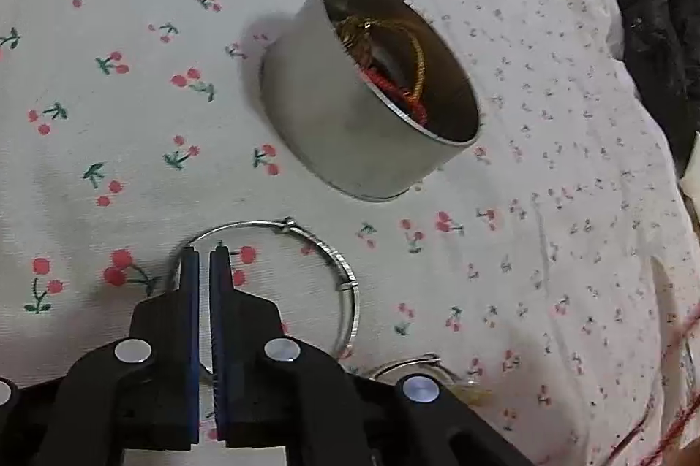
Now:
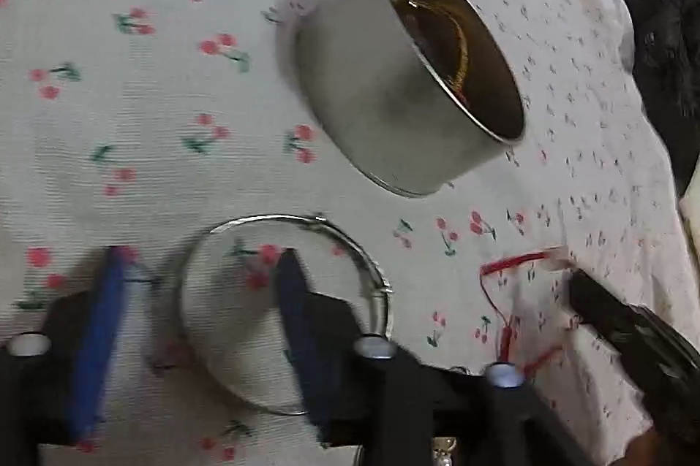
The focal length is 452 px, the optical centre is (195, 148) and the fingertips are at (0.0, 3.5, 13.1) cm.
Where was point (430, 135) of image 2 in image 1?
[384, 146]
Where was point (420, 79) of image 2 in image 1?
[366, 97]
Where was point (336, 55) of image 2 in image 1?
[292, 81]
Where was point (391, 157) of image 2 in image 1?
[351, 168]
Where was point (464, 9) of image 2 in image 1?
[419, 23]
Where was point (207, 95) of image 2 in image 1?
[180, 122]
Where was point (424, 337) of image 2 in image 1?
[391, 327]
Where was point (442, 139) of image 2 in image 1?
[396, 150]
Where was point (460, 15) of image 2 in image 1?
[416, 29]
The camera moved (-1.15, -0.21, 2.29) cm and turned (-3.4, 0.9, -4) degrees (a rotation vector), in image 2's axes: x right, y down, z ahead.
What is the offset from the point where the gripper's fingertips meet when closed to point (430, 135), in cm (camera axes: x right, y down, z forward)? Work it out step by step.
Same point in image 1: (384, 146)
Lens distortion: too large to triangulate
Depth by eye ≈ 13.6 cm
Right of the camera ≈ 7.8 cm
Down from the camera ≈ -0.4 cm
Offset = (right, down, depth) - fingertips = (7.8, -0.4, 13.6) - (0.0, 3.5, 13.1) = (7.8, -3.9, 0.5) cm
Between the fingers? no
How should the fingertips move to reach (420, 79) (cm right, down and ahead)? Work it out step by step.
Same point in image 1: (366, 97)
Lens distortion: too large to triangulate
Depth by eye ≈ 12.8 cm
Right of the camera ≈ 7.0 cm
Down from the camera ≈ -2.2 cm
Offset = (right, down, depth) - fingertips = (7.0, -2.2, 12.8) - (0.0, 3.5, 13.1) = (7.0, -5.7, -0.3) cm
Between the fingers? no
